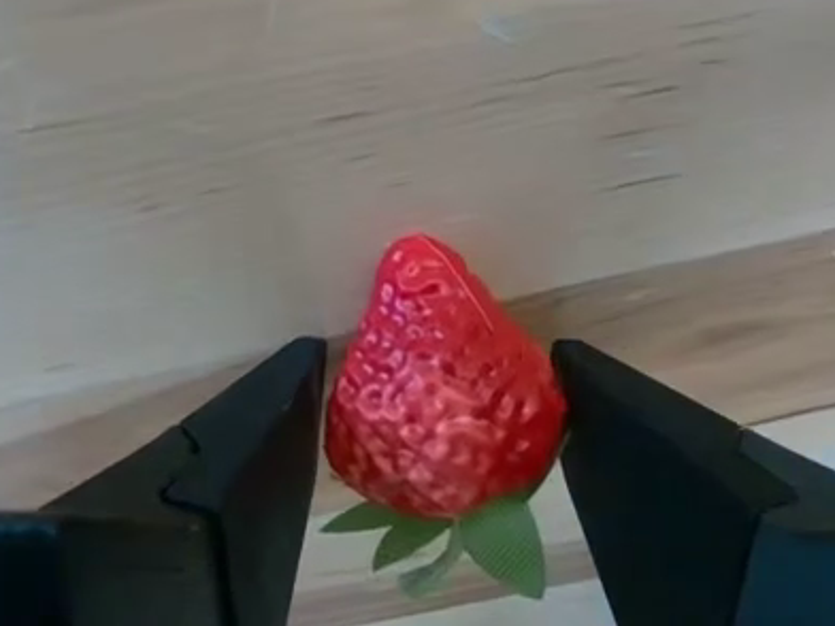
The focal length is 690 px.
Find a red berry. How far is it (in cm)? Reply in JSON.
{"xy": [448, 399], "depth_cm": 8.2}
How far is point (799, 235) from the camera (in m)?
0.100
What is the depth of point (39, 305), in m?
0.094
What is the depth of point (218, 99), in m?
0.080
